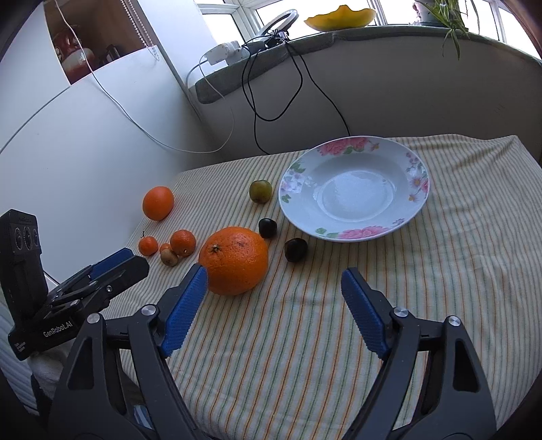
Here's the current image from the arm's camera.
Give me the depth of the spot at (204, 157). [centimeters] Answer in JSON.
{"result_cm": 62.9}
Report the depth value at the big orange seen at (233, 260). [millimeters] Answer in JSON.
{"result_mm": 177}
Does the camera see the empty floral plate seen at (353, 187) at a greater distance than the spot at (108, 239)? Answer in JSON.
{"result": false}
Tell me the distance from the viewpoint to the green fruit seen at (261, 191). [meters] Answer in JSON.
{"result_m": 0.286}
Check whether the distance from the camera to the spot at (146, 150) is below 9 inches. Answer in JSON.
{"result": false}
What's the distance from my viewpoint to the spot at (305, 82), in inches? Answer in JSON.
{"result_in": 16.7}
